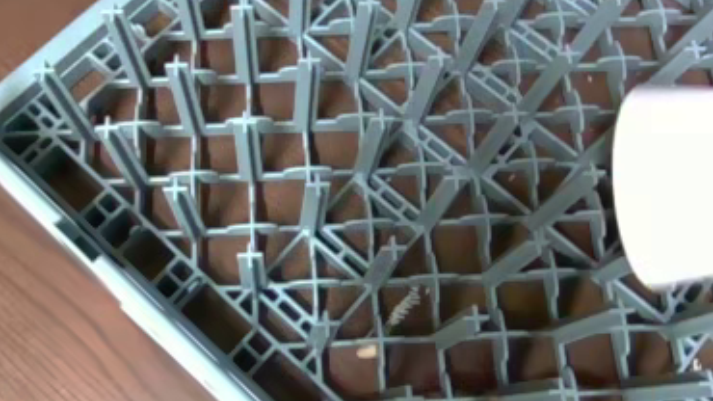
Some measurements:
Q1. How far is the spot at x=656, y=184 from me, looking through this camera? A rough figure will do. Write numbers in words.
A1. three hundred forty-two millimetres

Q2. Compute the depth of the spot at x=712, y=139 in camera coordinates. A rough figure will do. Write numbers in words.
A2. three hundred forty-two millimetres

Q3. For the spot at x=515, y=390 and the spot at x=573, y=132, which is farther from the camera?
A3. the spot at x=573, y=132

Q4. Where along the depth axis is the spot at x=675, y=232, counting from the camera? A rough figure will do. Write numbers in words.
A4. three hundred forty-four millimetres

